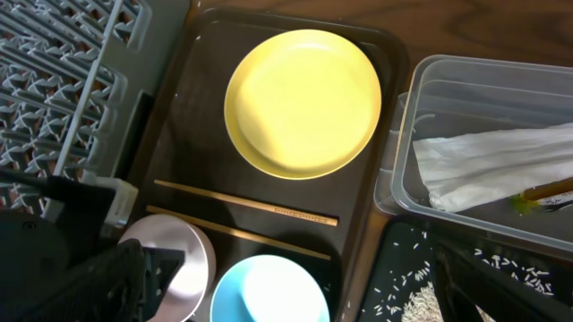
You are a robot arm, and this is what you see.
Input: Distance the end effector must still advance to draw level with the wooden chopstick near (x=281, y=210)? (Unit: centimetres)
Output: Around 21.5cm
Input: Should the hand be moved left or right to match up with the round yellow plate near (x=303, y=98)?
Output: Right
Input: Check the distance from my fingertips to the blue bowl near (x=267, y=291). (Unit: centimetres)
Output: Around 25.3cm
Input: How far does the TCP still need to travel forward to reach the level of the round yellow plate? (Unit: centimetres)
Output: Around 28.9cm
Input: how much do we shift the wrist sideways to center the fingers on the wooden chopstick near (x=281, y=210)
(Unit: centimetres)
Output: 0.4cm to the left
